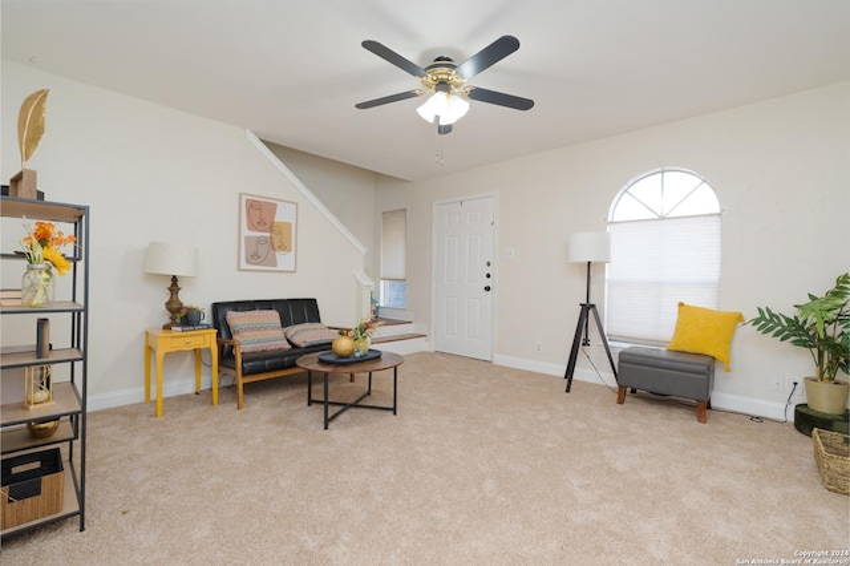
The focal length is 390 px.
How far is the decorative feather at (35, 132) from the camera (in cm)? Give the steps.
Endpoints: (32, 92), (24, 167)
Real size ≈ 31.4 cm
Size in the image = √((32 − 24)² + (167 − 92)²) = 75 px
Depth = focal length × real size ÷ size in the image = 390 × 31.4 ÷ 75 = 163.3 cm
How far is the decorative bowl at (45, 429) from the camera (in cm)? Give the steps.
Endpoints: (27, 428), (59, 423)
Real size ≈ 15.1 cm
Size in the image = √((59 − 27)² + (428 − 423)²) = 32 px
Depth = focal length × real size ÷ size in the image = 390 × 15.1 ÷ 32 = 184.0 cm
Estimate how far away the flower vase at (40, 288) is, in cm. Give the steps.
Endpoints: (37, 263), (37, 307)
Real size ≈ 17.8 cm
Size in the image = 307 − 263 = 44 px
Depth = focal length × real size ÷ size in the image = 390 × 17.8 ÷ 44 = 157.8 cm
